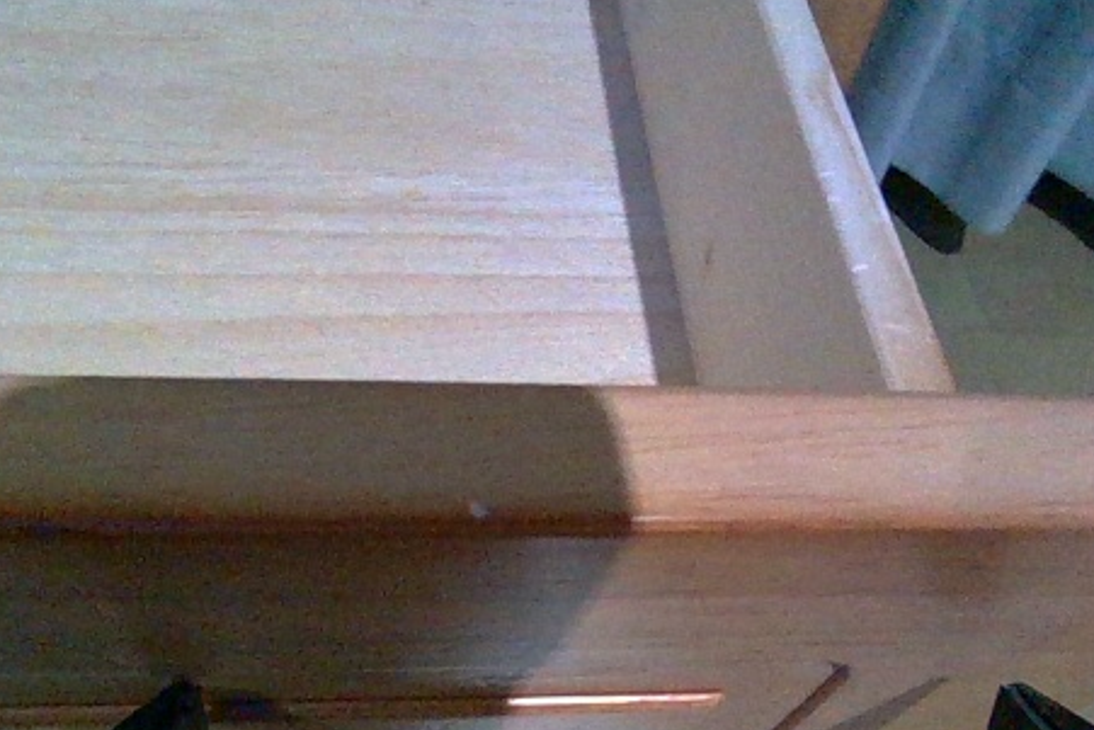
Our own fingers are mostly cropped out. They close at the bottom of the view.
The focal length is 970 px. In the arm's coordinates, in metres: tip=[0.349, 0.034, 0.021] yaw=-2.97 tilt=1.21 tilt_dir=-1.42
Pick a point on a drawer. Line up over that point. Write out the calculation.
Drawer: at (466, 614)
Where the gripper would land: (588, 720)
Gap right in the image ~ -0.013 m
Gap up in the image ~ 0.001 m
Image right, in the arm's axes = (cos(yaw), sin(yaw)) = (cos(-2.97), sin(-2.97)) = (-0.985, -0.171)
Image up, in the arm's axes = (-sin(yaw), cos(yaw)) = (0.171, -0.985)
Move = gap right * image right + gap up * image up = -0.013 * (-0.985, -0.171) + 0.001 * (0.171, -0.985) = (0.013, 0.001) m
Goal = tip + move = (0.349, 0.034) + (0.013, 0.001) = (0.362, 0.035) m
Distance to move = sqrt(0.013**2 + 0.001**2) = 0.013 m
Lined up already (within 0.02 m)? 0.013 < 0.02, so yes
